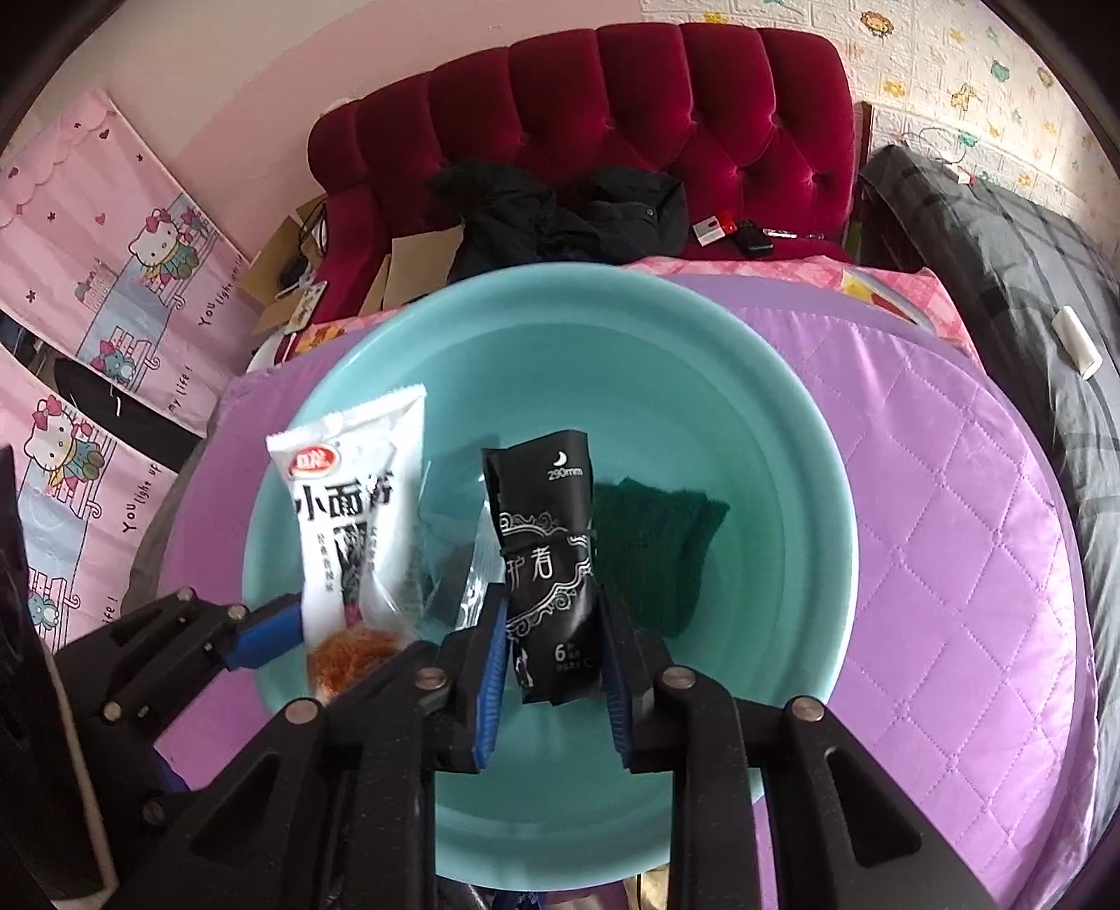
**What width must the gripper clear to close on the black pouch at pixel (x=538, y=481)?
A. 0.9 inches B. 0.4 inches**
A

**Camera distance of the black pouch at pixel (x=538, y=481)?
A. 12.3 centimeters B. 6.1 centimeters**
A

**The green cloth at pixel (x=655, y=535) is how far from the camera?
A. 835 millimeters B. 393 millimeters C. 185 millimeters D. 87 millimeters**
C

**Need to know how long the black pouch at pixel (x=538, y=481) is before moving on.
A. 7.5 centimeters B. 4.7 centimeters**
A

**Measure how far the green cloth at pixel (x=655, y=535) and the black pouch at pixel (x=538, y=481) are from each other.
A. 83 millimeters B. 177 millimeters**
A

